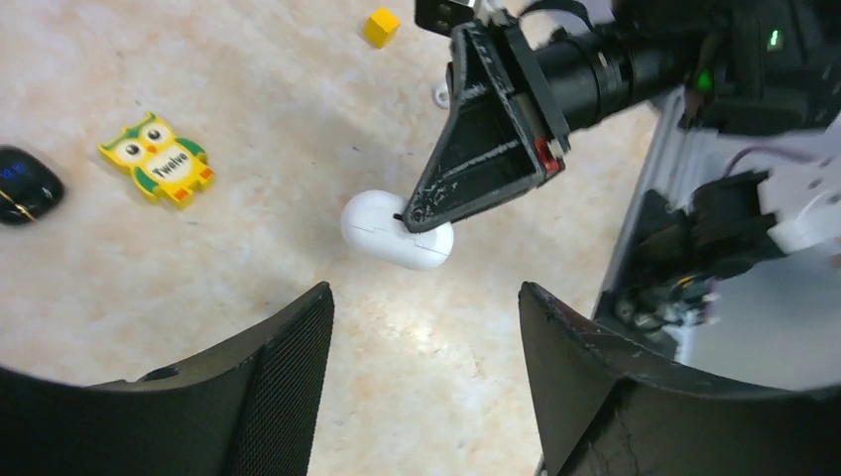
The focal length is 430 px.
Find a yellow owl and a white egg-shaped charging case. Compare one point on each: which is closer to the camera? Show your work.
Yellow owl: at (159, 158), depth ~ 32.0 cm
White egg-shaped charging case: at (375, 232), depth ~ 24.4 cm
Comparison: 24.4 < 32.0
Closer: white egg-shaped charging case
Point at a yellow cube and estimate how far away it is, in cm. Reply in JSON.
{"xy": [384, 24], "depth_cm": 44.3}
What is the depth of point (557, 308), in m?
0.121
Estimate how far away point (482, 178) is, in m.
0.245
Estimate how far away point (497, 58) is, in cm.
24.2
